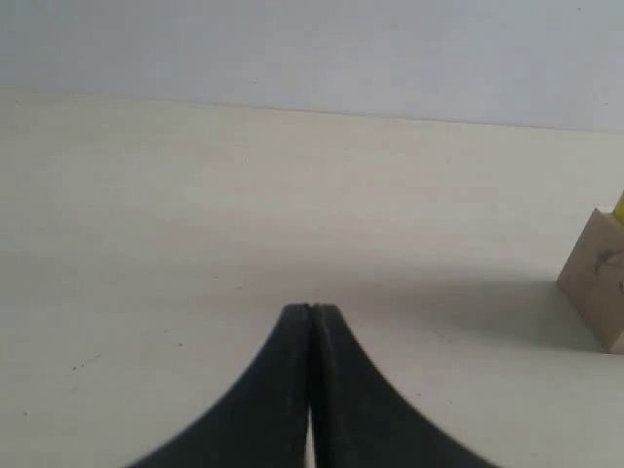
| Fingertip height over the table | 173 millimetres |
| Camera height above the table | 267 millimetres |
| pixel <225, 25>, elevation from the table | 102 millimetres |
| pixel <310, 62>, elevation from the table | 66 millimetres |
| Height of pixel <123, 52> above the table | 58 millimetres |
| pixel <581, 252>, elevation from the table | 39 millimetres |
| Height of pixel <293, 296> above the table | 0 millimetres |
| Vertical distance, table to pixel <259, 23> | 109 millimetres |
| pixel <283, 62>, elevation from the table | 64 millimetres |
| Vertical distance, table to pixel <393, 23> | 123 millimetres |
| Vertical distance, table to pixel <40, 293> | 0 millimetres |
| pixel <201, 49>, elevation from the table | 70 millimetres |
